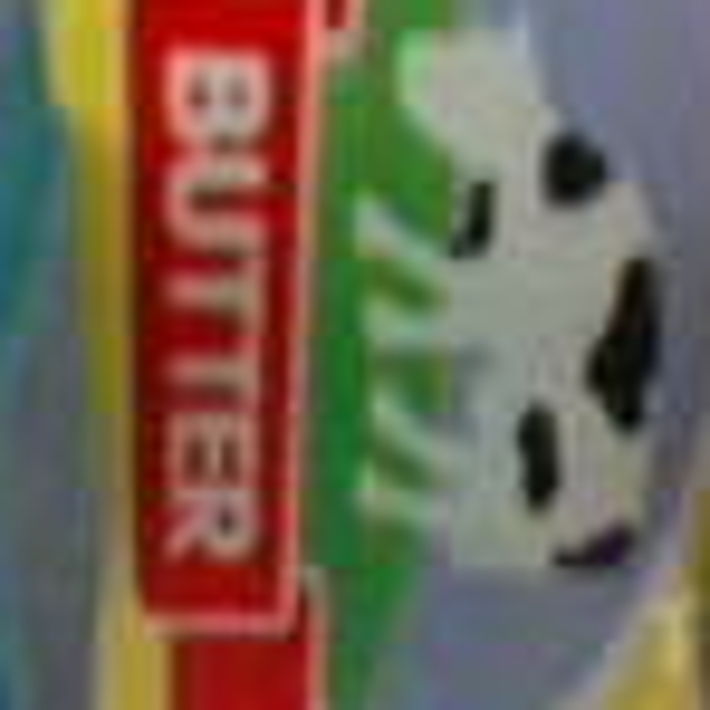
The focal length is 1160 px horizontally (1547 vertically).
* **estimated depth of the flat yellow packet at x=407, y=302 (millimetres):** 62
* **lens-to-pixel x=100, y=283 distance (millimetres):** 62
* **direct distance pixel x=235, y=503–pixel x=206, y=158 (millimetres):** 16
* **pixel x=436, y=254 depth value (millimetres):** 62
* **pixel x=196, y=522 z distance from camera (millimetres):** 67
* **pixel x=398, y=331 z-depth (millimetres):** 63
